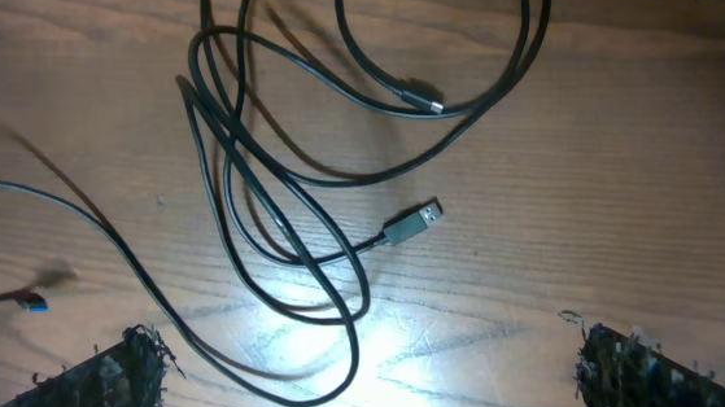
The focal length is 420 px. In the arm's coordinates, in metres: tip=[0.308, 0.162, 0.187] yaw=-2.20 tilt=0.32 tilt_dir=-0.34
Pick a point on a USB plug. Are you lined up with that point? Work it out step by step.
USB plug: pixel (419, 219)
Where the gripper would land: (389, 235)
Error right in the picture ~ 0.020 m
Error up in the picture ~ 0.012 m
Picture right, in the arm's axes = (cos(yaw), sin(yaw)) = (cos(-2.20), sin(-2.20)) = (-0.589, -0.808)
Picture up, in the arm's axes = (-sin(yaw), cos(yaw)) = (0.808, -0.589)
Move = error right * picture right + error up * picture up = 0.020 * (-0.589, -0.808) + 0.012 * (0.808, -0.589) = (-0.002, -0.023) m
Target = tip + move = (0.308, 0.162) + (-0.002, -0.023) = (0.306, 0.139) m
Distance to move = sqrt((-0.002)**2 + (-0.023)**2) = 0.023 m
Lined up (within 0.02 m)? 0.023 >= 0.02, so no
